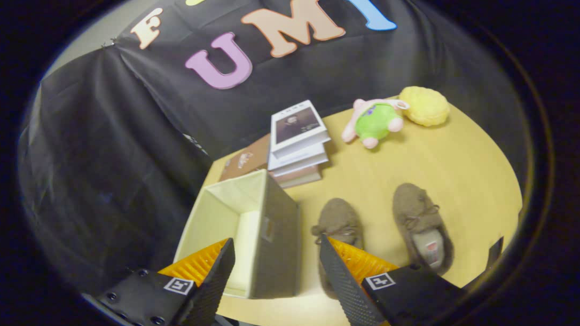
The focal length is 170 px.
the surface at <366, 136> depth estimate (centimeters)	44.4
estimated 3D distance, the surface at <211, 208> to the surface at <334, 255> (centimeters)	36.5
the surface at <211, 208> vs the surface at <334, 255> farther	surface at <211, 208>
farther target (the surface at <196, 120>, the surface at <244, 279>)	surface at <196, 120>
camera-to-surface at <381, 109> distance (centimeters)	41.4
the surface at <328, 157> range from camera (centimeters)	53.2
